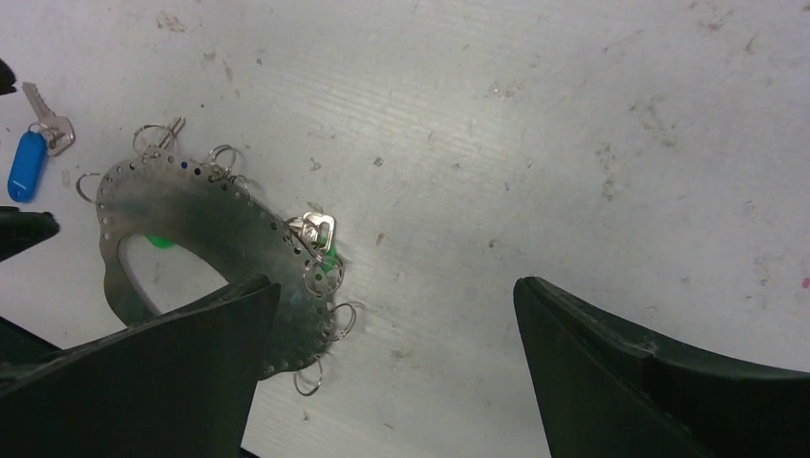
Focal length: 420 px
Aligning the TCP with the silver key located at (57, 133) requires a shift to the left.
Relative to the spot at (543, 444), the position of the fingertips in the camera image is higher.
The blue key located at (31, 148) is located 0.277 m from the end effector's fingertips.
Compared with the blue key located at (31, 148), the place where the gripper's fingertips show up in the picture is lower.
